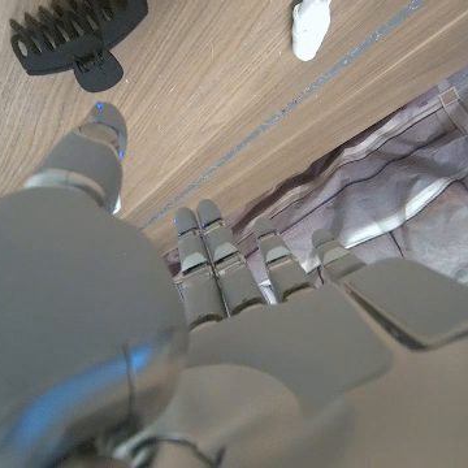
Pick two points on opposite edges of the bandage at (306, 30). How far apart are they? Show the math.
Actual size ≈ 3.5 cm
Opposite edges: (291, 30), (326, 30)
Size in the image = 326 − 291 = 35 px
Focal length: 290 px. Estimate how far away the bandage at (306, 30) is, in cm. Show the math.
Depth = focal length × actual size / size in the image = 290 × 3.5 / 35 = 29.0 cm
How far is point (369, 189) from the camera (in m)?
0.637
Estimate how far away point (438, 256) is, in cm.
56.0
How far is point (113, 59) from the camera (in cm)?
22.8
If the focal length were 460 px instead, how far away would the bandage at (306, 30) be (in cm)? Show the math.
Depth = focal length × actual size / size in the image = 460 × 3.5 / 35 = 46.0 cm
